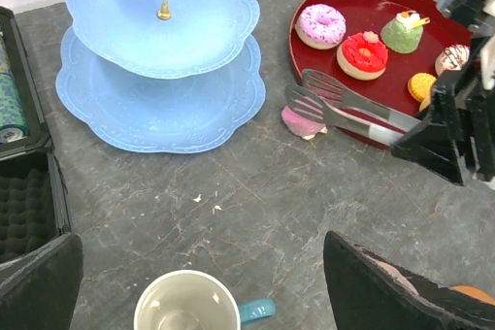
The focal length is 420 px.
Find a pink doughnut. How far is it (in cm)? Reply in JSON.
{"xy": [321, 20], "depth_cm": 58.0}
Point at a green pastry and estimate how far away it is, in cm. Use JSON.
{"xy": [401, 33], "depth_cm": 59.3}
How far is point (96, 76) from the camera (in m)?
0.518
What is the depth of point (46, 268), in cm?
11.3
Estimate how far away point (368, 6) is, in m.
0.645
